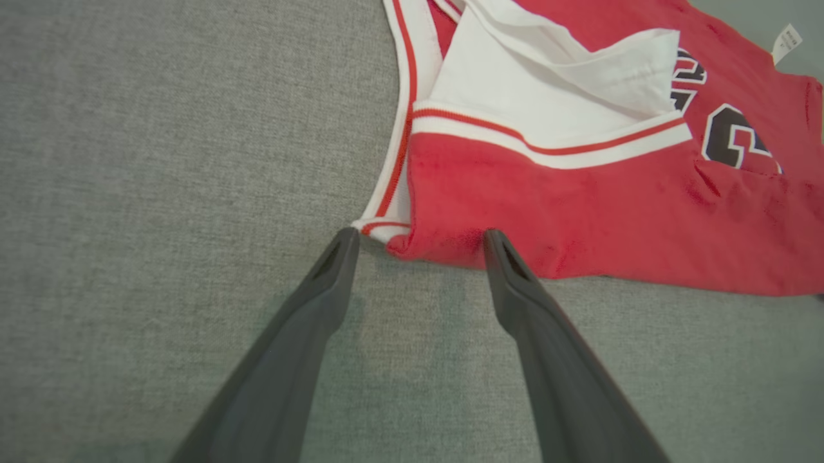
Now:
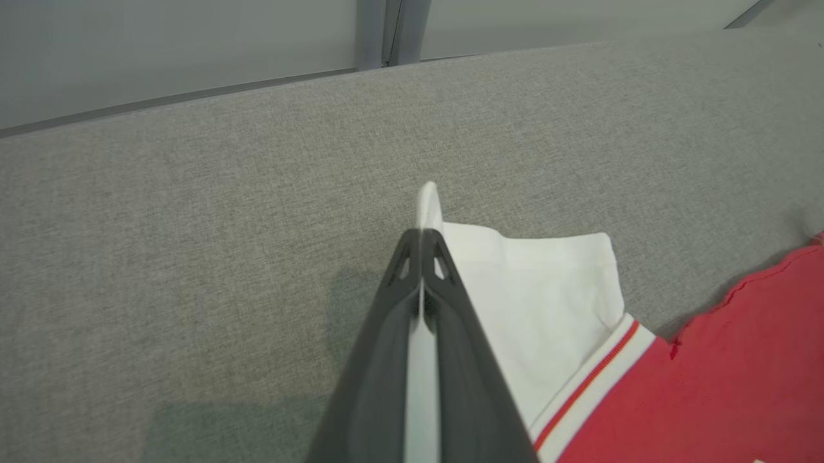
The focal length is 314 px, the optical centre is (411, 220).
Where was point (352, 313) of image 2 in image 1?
out of view
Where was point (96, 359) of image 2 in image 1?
out of view
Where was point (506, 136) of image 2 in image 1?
out of view
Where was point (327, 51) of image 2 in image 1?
out of view
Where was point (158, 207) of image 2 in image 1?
out of view
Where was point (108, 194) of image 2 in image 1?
out of view
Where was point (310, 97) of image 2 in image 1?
out of view
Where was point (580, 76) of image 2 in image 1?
out of view
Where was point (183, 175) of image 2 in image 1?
out of view
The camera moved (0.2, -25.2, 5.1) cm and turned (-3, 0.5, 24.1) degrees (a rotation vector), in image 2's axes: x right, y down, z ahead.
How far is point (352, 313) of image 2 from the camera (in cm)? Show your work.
In image 1: out of view, so can't triangulate
Estimated depth ≈ 13.6 cm
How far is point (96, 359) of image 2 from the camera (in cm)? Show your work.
In image 1: out of view, so can't triangulate
Estimated depth ≈ 11.4 cm
